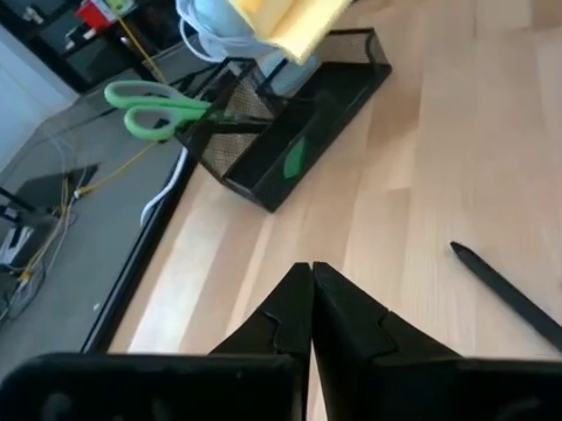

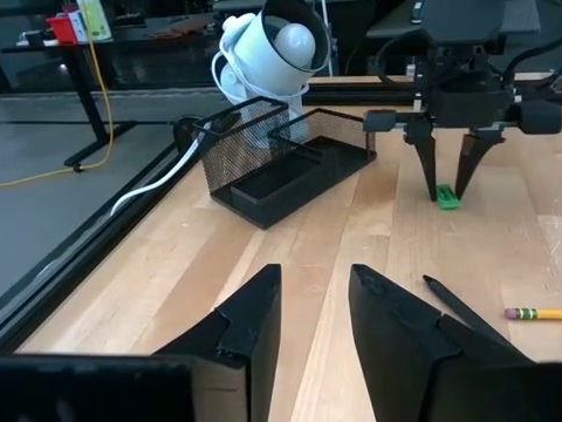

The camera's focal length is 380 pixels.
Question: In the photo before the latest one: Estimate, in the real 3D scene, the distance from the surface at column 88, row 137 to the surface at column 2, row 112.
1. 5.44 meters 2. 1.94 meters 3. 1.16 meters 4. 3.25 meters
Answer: 3

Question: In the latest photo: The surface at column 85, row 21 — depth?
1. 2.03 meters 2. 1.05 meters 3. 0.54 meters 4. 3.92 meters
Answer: 1

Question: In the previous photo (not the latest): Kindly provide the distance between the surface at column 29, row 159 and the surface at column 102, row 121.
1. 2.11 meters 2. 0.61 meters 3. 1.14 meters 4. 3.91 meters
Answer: 3

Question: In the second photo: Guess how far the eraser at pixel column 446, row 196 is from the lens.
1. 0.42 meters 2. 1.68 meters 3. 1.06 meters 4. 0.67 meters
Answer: 1

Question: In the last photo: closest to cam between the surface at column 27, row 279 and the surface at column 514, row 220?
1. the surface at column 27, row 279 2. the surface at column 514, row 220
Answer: 2

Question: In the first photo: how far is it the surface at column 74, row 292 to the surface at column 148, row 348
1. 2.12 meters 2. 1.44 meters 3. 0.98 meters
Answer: 1

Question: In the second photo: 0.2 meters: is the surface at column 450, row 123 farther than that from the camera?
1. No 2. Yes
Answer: 2

